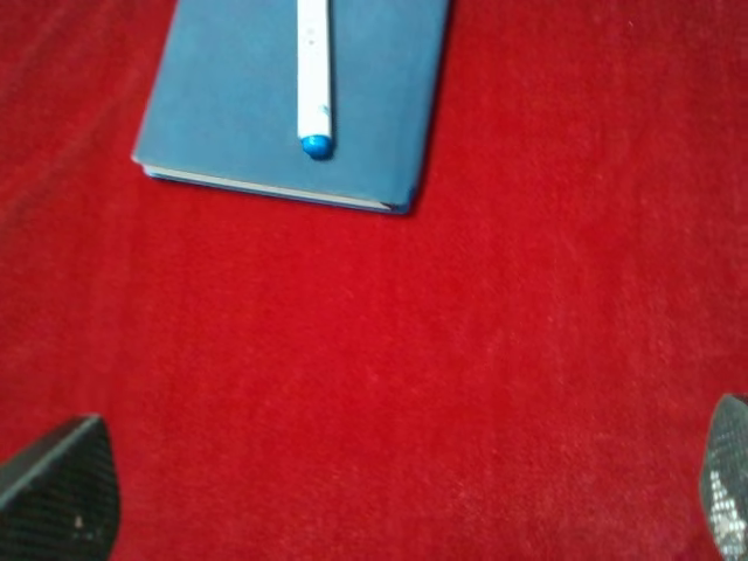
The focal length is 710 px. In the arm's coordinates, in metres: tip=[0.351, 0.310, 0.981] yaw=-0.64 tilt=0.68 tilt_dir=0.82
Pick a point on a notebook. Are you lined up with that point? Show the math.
Notebook: pixel (223, 92)
Going straight down, the gripper lands at: (342, 476)
Gap right in the image ≈ -0.067 m
Gap up in the image ≈ 0.203 m
Image right, in the arm's axes = (cos(yaw), sin(yaw)) = (cos(-0.64), sin(-0.64)) = (0.802, -0.597)
Image up, in the arm's axes = (-sin(yaw), cos(yaw)) = (0.597, 0.802)
Move = gap right × image right + gap up × image up = -0.067 × (0.802, -0.597) + 0.203 × (0.597, 0.802) = (0.067, 0.203) m
Goal = tip + move = (0.351, 0.310) + (0.067, 0.203) = (0.418, 0.513) m
Distance to move = √(0.067² + 0.203²) = 0.214 m
Lined up (within 0.02 m)? 0.214 ≥ 0.02, so no
